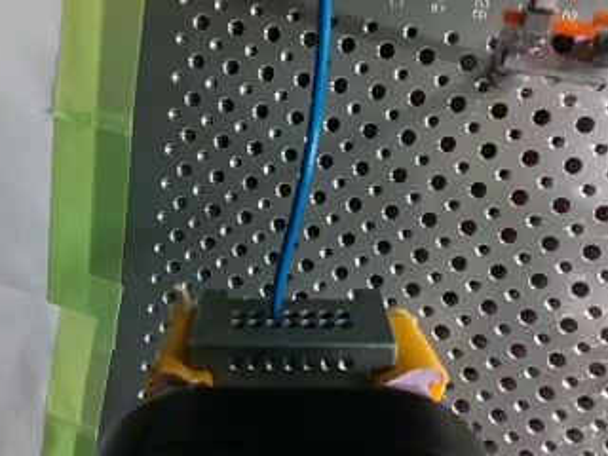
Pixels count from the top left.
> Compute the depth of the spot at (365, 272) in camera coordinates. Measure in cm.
31.9 centimeters
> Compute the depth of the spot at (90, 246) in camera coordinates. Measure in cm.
35.2 centimeters
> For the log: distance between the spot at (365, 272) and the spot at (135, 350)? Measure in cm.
15.7 centimeters
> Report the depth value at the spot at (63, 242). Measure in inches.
14.0 inches
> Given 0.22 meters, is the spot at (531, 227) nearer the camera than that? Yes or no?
No
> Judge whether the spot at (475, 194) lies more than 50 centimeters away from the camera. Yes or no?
No
